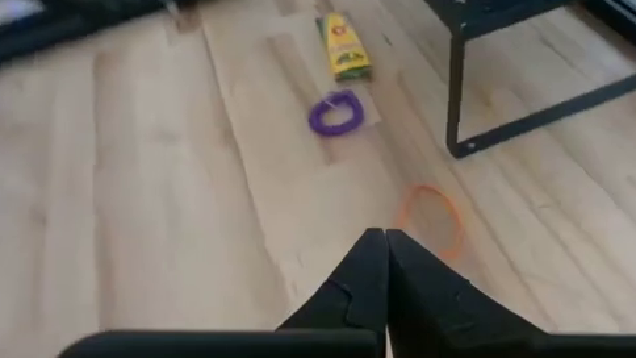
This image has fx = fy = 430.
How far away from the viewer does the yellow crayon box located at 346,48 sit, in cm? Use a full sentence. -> The yellow crayon box located at 346,48 appears at a camera distance of 43.4 cm.
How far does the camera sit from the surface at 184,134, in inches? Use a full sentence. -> Looking through the camera, the surface at 184,134 is about 16.9 in away.
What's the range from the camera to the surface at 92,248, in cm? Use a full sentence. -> From the viewpoint of this photo, the surface at 92,248 is 37.6 cm away.
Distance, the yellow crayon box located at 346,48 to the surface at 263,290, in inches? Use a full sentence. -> The real-world distance between the yellow crayon box located at 346,48 and the surface at 263,290 is approximately 10.0 in.
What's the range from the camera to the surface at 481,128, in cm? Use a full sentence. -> In this image, the depth of the surface at 481,128 is roughly 36.4 cm.
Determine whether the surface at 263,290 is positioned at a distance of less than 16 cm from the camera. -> No
